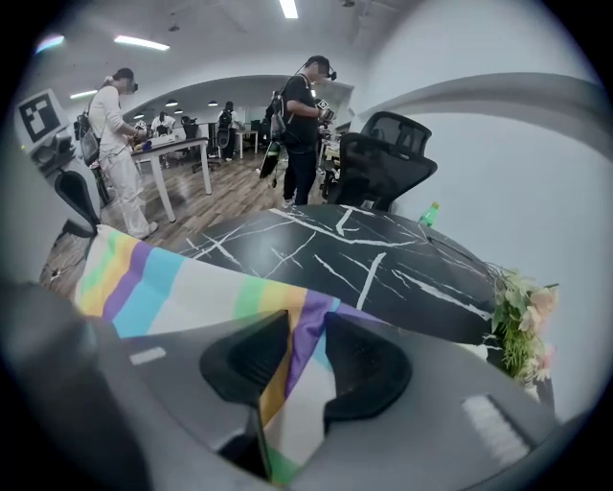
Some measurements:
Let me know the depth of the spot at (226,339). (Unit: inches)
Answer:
1.9
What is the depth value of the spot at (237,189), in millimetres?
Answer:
1962
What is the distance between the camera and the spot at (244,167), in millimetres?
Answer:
2896
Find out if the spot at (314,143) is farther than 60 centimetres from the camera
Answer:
yes
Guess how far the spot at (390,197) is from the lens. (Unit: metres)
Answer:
0.836
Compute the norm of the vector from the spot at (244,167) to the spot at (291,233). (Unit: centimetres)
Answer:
349.2
